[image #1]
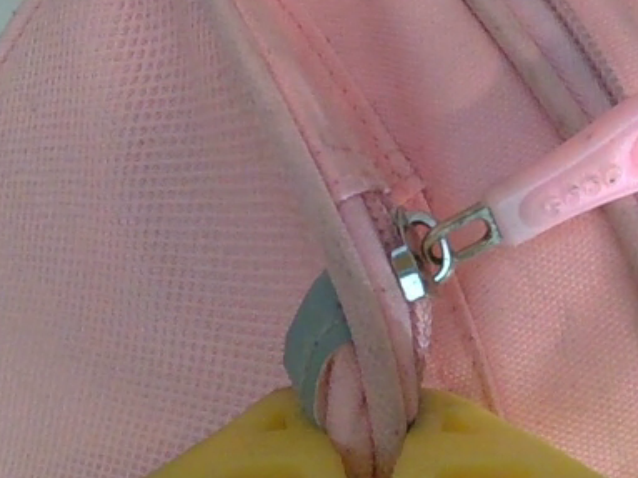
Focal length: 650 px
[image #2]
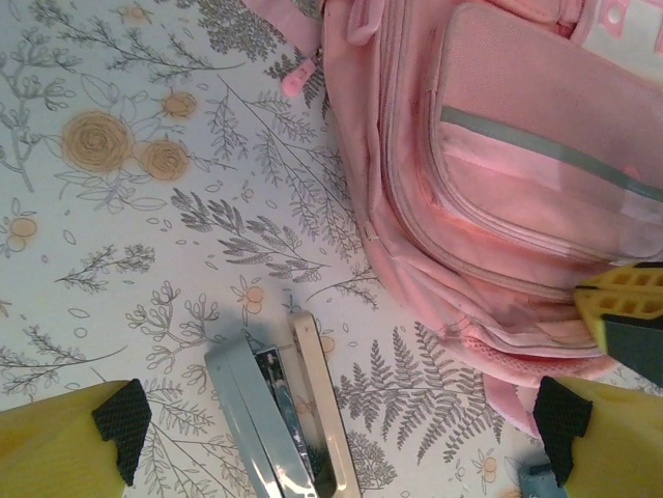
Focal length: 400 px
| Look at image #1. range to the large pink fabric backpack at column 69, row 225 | 11.8 centimeters. |
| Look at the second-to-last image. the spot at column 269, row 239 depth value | 9.6 centimeters. |
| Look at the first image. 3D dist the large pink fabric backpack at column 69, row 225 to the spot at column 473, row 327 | 7.3 centimeters. |
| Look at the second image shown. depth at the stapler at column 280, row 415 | 22.6 centimeters. |
